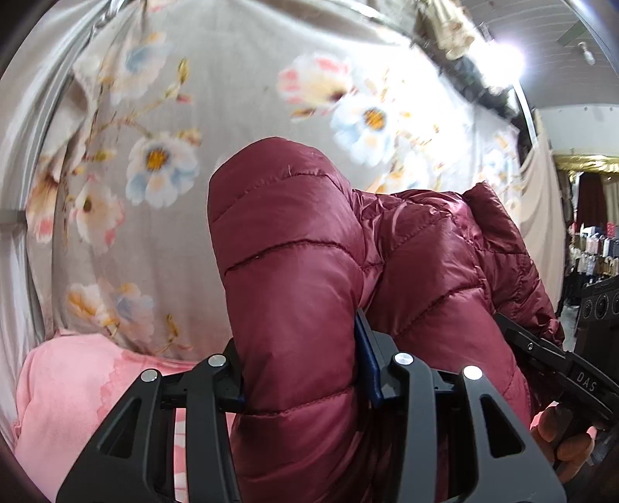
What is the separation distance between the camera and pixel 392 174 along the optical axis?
598 millimetres

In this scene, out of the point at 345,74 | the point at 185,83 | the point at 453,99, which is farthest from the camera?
the point at 453,99

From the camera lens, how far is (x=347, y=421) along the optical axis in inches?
3.12

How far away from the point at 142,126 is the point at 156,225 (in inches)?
8.65

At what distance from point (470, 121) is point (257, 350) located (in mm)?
1031

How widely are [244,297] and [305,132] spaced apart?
1.599 feet

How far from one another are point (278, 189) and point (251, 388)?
8.9 centimetres

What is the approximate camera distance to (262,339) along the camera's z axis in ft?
0.262

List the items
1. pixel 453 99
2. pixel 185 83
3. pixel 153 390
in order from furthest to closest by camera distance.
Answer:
pixel 453 99 > pixel 185 83 > pixel 153 390

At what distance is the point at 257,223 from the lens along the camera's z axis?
10.5cm

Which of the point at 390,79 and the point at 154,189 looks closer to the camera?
the point at 154,189

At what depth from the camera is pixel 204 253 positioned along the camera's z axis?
19.18 inches

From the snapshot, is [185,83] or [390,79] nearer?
[185,83]

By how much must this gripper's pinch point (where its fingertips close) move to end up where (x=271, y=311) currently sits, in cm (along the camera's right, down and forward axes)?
(-1.3, -1.3, -4.5)

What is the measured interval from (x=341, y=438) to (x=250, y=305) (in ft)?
0.222

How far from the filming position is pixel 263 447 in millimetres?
68

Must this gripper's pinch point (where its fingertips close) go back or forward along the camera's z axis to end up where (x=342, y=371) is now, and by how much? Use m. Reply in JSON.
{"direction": "back", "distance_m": 0.043}

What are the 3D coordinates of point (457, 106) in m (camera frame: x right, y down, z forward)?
(0.543, -0.534, 0.625)

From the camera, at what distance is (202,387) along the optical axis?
0.206 feet

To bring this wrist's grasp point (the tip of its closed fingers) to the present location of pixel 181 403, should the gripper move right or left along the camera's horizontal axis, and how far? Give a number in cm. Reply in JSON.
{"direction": "left", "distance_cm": 4.4}

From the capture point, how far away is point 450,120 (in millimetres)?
628

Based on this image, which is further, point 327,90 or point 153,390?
point 327,90

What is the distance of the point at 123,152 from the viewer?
0.356m

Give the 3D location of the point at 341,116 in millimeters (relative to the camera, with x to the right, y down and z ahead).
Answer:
(77, -325, 501)

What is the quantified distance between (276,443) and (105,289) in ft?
1.948

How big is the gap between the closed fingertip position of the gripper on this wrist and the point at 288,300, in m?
0.046

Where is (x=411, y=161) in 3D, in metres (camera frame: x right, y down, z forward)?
(0.297, -0.262, 0.610)
